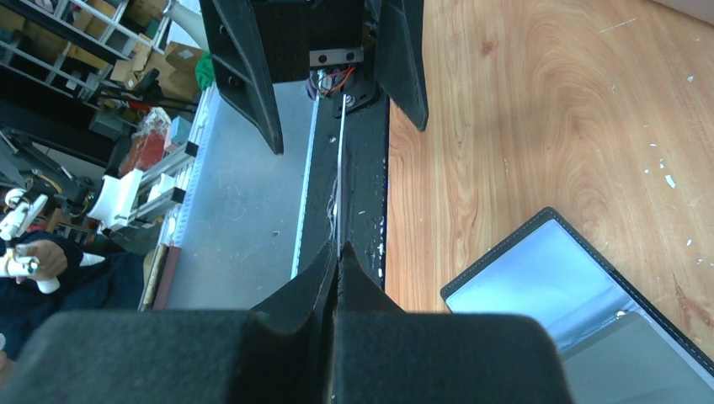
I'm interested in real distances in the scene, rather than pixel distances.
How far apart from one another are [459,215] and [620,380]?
0.491 ft

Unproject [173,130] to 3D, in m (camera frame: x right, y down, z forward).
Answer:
(-1.521, -0.589, 3.033)

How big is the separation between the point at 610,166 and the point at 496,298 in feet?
0.380

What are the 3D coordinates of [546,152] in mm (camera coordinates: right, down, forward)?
(144, -35, 271)

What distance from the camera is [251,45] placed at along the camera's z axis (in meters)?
0.173

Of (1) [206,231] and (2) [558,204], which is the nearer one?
(2) [558,204]

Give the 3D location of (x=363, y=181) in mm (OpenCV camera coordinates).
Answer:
(10, -20, 394)

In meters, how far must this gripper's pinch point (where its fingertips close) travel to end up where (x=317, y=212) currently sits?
0.277

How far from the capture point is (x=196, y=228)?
2.078ft

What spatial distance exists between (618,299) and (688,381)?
1.79 inches

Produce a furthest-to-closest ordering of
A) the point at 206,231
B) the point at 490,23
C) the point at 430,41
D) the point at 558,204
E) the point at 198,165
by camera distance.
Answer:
the point at 198,165
the point at 206,231
the point at 430,41
the point at 490,23
the point at 558,204

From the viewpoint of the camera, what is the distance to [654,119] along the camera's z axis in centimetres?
23.1

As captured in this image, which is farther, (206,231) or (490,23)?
(206,231)

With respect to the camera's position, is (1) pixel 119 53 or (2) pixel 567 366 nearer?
(2) pixel 567 366

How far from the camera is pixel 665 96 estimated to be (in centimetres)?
23.2

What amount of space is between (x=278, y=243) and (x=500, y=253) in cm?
27.8

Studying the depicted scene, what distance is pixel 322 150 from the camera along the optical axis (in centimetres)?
46.3

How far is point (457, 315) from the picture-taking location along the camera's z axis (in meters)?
0.033

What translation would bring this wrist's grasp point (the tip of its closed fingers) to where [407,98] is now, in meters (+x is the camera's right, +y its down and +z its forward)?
(0.038, -0.079, 0.063)

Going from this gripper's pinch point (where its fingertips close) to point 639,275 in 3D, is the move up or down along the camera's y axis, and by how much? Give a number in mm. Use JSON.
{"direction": "down", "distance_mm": 24}

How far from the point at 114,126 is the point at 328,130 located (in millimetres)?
4633

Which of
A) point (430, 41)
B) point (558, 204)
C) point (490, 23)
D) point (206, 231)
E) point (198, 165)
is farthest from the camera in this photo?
point (198, 165)

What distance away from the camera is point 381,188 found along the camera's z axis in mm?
372

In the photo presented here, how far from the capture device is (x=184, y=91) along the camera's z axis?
10.350ft

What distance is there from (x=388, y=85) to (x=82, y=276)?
2.999 ft

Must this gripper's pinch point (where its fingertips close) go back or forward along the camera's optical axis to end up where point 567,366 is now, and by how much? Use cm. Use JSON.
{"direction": "forward", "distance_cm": 5.3}

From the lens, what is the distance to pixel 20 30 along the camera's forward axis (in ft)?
11.910
